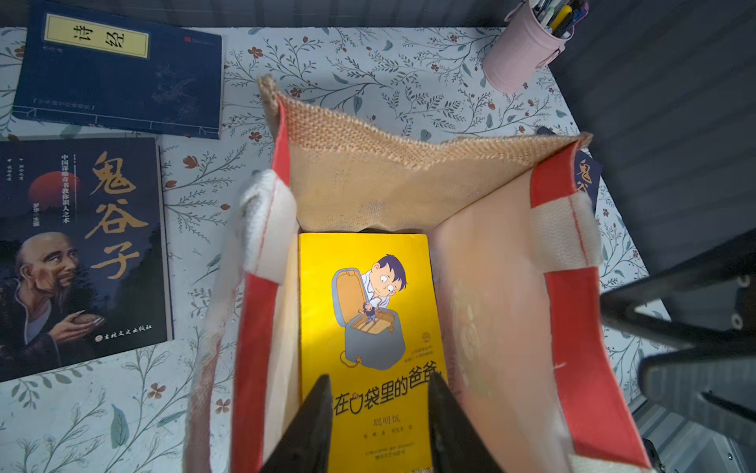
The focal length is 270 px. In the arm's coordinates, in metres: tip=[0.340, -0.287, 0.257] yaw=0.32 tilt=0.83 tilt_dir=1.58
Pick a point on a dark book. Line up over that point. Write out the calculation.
Dark book: at (82, 254)
Going straight down, the gripper lands at: (324, 352)
Error right in the picture ≈ -0.227 m
Error up in the picture ≈ 0.084 m
Picture right, in the arm's axes = (cos(yaw), sin(yaw)) = (cos(0.32), sin(0.32)) = (0.949, 0.315)
Picture up, in the arm's axes = (-sin(yaw), cos(yaw)) = (-0.315, 0.949)
Move = error right × picture right + error up × picture up = -0.227 × (0.949, 0.315) + 0.084 × (-0.315, 0.949) = (-0.242, 0.008) m
Target = tip + move = (0.340, -0.287) + (-0.242, 0.008) = (0.098, -0.279) m
Distance to move = √((-0.242)² + 0.008²) = 0.242 m
Lined up already (within 0.02 m)? 0.242 ≥ 0.02, so no
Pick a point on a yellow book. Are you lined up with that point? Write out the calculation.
Yellow book: at (368, 262)
Going straight down, the gripper lands at: (324, 352)
Error right in the picture ≈ 0.036 m
Error up in the picture ≈ 0.074 m
Picture right, in the arm's axes = (cos(yaw), sin(yaw)) = (cos(0.32), sin(0.32)) = (0.949, 0.315)
Picture up, in the arm's axes = (-sin(yaw), cos(yaw)) = (-0.315, 0.949)
Move = error right × picture right + error up × picture up = 0.036 × (0.949, 0.315) + 0.074 × (-0.315, 0.949) = (0.011, 0.082) m
Target = tip + move = (0.340, -0.287) + (0.011, 0.082) = (0.351, -0.205) m
Distance to move = √(0.011² + 0.082²) = 0.083 m
Lined up (within 0.02 m)? 0.083 ≥ 0.02, so no
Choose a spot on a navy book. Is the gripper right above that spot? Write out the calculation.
Navy book: at (118, 82)
Going straight down, the gripper lands at: (324, 352)
Error right in the picture ≈ -0.241 m
Error up in the picture ≈ 0.272 m
Picture right, in the arm's axes = (cos(yaw), sin(yaw)) = (cos(0.32), sin(0.32)) = (0.949, 0.315)
Picture up, in the arm's axes = (-sin(yaw), cos(yaw)) = (-0.315, 0.949)
Move = error right × picture right + error up × picture up = -0.241 × (0.949, 0.315) + 0.272 × (-0.315, 0.949) = (-0.314, 0.182) m
Target = tip + move = (0.340, -0.287) + (-0.314, 0.182) = (0.026, -0.105) m
Distance to move = √((-0.314)² + 0.182²) = 0.363 m
Lined up (within 0.02 m)? 0.363 ≥ 0.02, so no
